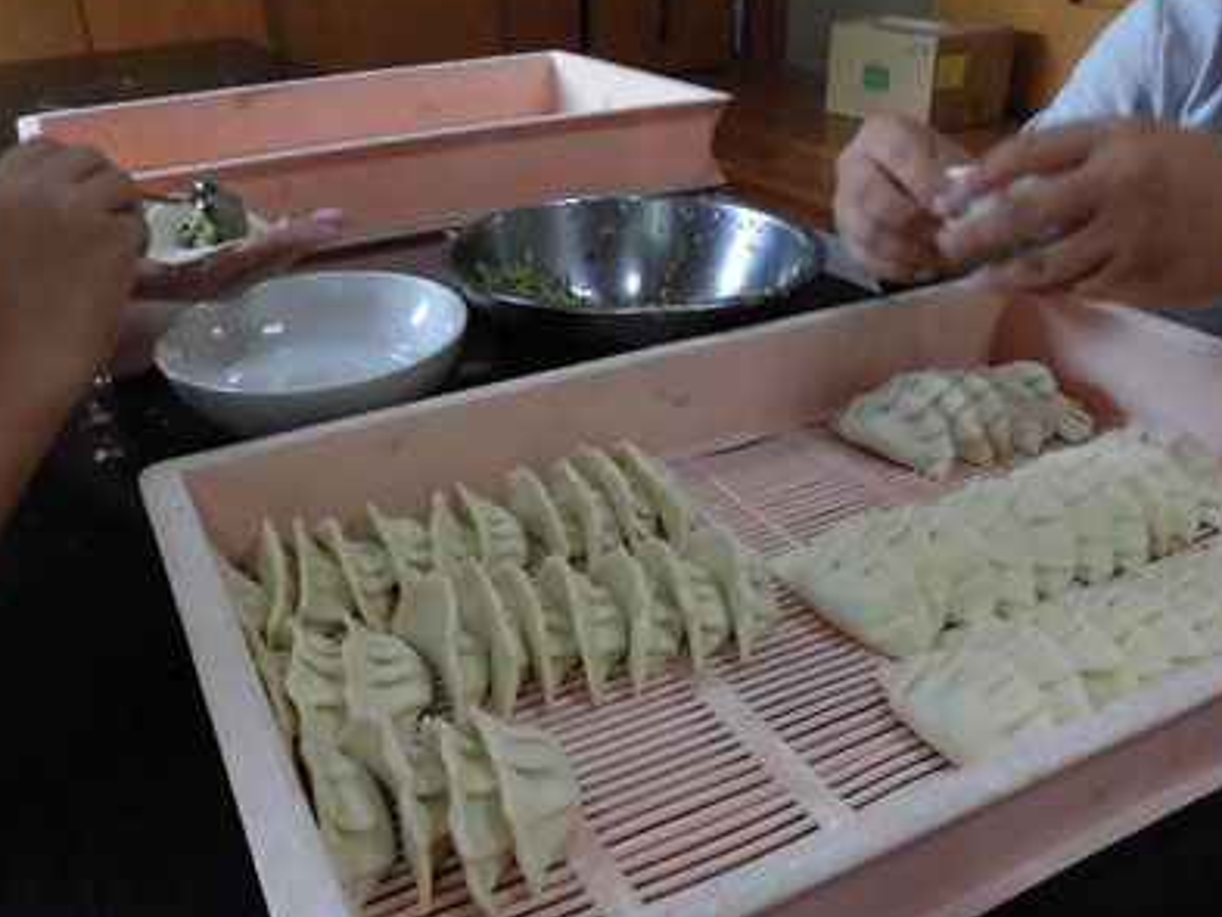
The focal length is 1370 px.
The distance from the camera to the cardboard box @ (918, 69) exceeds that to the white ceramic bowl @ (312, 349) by 146.7 centimeters.
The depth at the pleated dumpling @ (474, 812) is 51.6 centimeters.
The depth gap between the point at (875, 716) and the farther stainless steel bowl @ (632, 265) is 31.1 centimeters.
